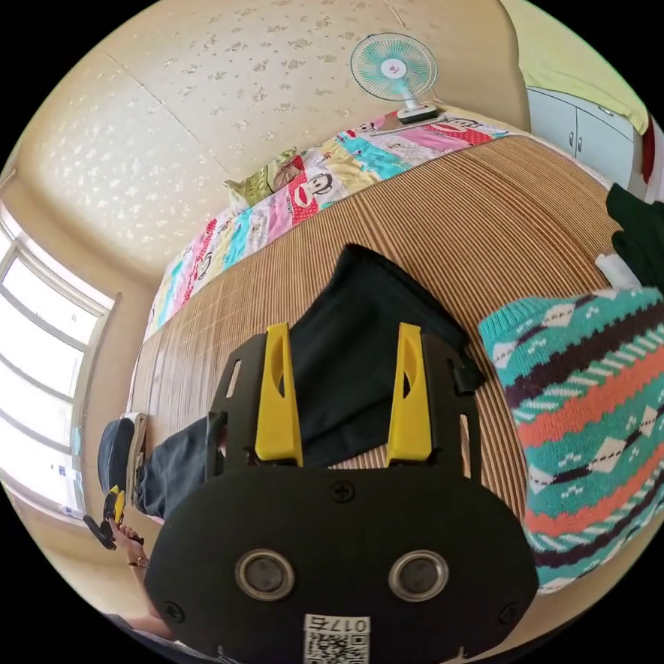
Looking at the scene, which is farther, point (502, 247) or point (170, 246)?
point (170, 246)

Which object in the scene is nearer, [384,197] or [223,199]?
[384,197]

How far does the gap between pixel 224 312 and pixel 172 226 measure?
3.711ft

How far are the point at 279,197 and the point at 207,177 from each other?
586mm

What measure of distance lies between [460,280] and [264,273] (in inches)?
18.23

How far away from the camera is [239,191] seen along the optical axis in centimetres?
83.0

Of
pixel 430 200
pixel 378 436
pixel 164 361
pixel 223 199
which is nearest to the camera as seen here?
pixel 378 436

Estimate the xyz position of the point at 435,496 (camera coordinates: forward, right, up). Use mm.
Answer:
(40, 26, -43)

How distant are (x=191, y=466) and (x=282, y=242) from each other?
0.62 m

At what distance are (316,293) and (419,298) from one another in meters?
0.20

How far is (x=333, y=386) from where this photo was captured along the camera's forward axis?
30.0 centimetres

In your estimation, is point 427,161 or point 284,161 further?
point 284,161

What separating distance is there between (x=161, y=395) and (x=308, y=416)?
0.65 meters

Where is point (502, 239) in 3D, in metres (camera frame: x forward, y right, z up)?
(0.253, 0.276, 0.151)

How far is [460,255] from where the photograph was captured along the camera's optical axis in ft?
0.94

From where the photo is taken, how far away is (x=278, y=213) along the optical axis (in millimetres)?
694

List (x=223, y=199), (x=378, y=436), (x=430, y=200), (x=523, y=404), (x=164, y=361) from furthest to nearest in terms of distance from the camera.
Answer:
(x=223, y=199), (x=164, y=361), (x=430, y=200), (x=378, y=436), (x=523, y=404)

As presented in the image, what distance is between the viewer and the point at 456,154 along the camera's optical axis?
378 millimetres

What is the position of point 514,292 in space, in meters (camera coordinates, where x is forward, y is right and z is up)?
(0.221, 0.253, 0.054)

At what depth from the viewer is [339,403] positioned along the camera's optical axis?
282mm

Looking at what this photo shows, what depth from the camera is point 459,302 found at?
0.853 feet

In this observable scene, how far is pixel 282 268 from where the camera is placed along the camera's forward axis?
0.50 m

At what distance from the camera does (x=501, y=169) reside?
0.962 feet
